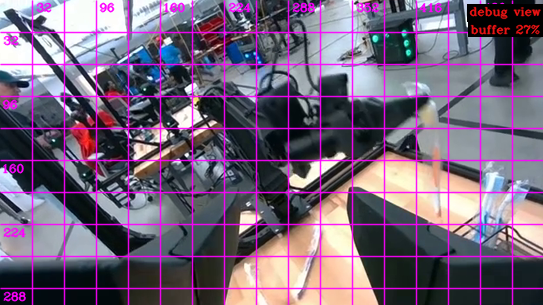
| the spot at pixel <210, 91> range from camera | 0.60 meters |
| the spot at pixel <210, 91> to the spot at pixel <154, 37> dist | 4.94 meters |
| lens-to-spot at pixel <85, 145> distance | 3.23 meters |
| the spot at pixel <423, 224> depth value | 0.08 meters |
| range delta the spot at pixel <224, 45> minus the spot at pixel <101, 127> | 3.86 meters |
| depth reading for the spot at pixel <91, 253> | 2.93 meters |
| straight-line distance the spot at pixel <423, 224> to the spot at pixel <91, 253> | 3.59 meters |
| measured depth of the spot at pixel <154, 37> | 4.79 meters |
